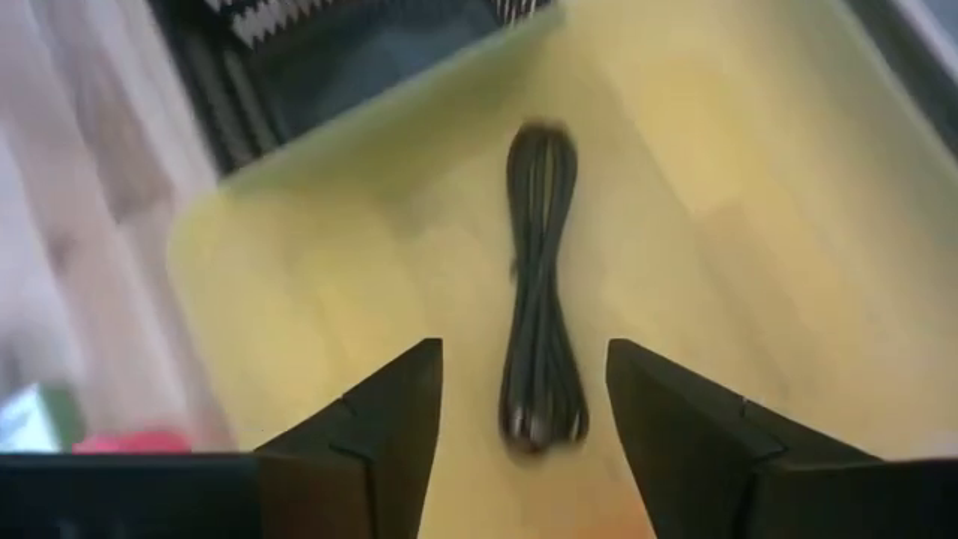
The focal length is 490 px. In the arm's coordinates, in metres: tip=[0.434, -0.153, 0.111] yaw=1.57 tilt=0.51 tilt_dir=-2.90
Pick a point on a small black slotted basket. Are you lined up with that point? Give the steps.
Small black slotted basket: at (285, 60)
Spot straight below the gripper: (536, 347)
Offset right in the picture ~ -0.134 m
Offset up in the picture ~ 0.152 m
Picture right, in the arm's axes = (cos(yaw), sin(yaw)) = (cos(1.57), sin(1.57)) = (0.001, 1.000)
Picture up, in the arm's axes = (-sin(yaw), cos(yaw)) = (-1.000, 0.001)
Move = offset right * picture right + offset up * picture up = -0.134 * (0.001, 1.000) + 0.152 * (-1.000, 0.001) = (-0.152, -0.134) m
Target = tip + move = (0.434, -0.153) + (-0.152, -0.134) = (0.282, -0.287) m
Length of the move = sqrt((-0.152)**2 + (-0.134)**2) = 0.203 m
Lined up (within 0.02 m)? 0.203 >= 0.02, so no
